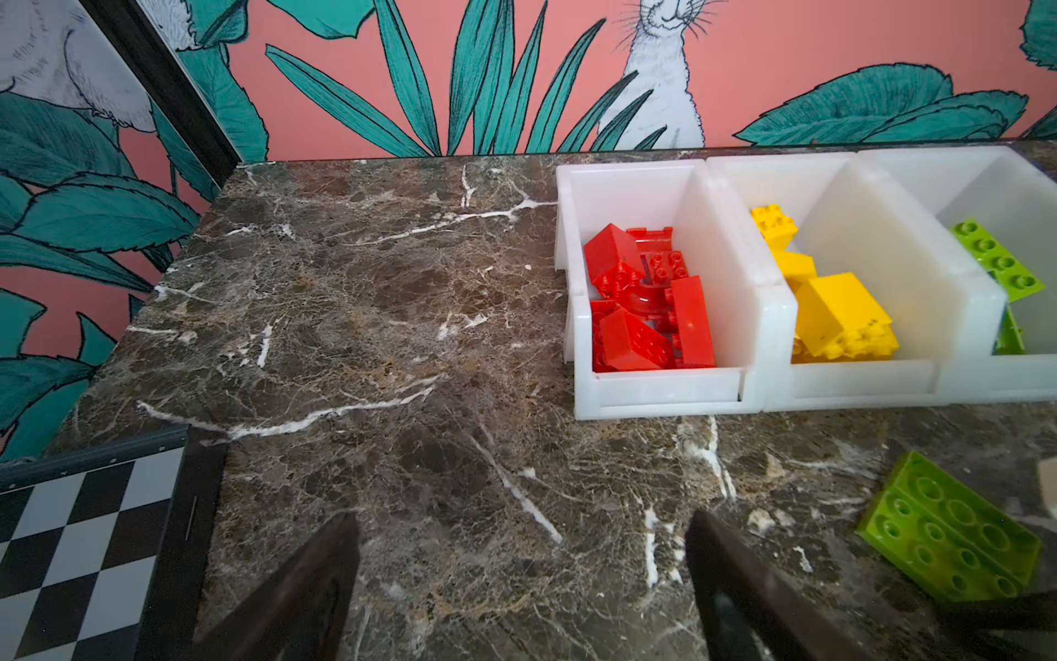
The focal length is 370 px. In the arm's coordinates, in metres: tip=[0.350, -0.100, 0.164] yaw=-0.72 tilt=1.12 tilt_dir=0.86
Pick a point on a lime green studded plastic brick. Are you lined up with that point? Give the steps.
Lime green studded plastic brick: pixel (944, 535)
Where the gripper would land if lowered straight down: (518, 585)
Error right in the image ≈ 0.241 m
Error up in the image ≈ 0.017 m
Image right, in the arm's axes = (cos(yaw), sin(yaw)) = (cos(-0.72), sin(-0.72)) = (0.752, -0.659)
Image up, in the arm's axes = (-sin(yaw), cos(yaw)) = (0.659, 0.752)
Move = error right × image right + error up × image up = 0.241 × (0.752, -0.659) + 0.017 × (0.659, 0.752) = (0.192, -0.146) m
Target = tip + move = (0.350, -0.100) + (0.192, -0.146) = (0.542, -0.246) m
Length of the move = √(0.192² + (-0.146)²) = 0.241 m
Lined up (within 0.02 m)? 0.241 ≥ 0.02, so no
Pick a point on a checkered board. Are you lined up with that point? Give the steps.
Checkered board: pixel (86, 521)
Where the gripper would land if lowered straight down: (518, 585)
Error right in the image ≈ -0.240 m
Error up in the image ≈ 0.028 m
Image right, in the arm's axes = (cos(yaw), sin(yaw)) = (cos(-0.72), sin(-0.72)) = (0.752, -0.659)
Image up, in the arm's axes = (-sin(yaw), cos(yaw)) = (0.659, 0.752)
Move = error right × image right + error up × image up = -0.240 × (0.752, -0.659) + 0.028 × (0.659, 0.752) = (-0.162, 0.179) m
Target = tip + move = (0.350, -0.100) + (-0.162, 0.179) = (0.188, 0.079) m
Length of the move = √((-0.162)² + 0.179²) = 0.241 m
Lined up (within 0.02 m)? 0.241 ≥ 0.02, so no
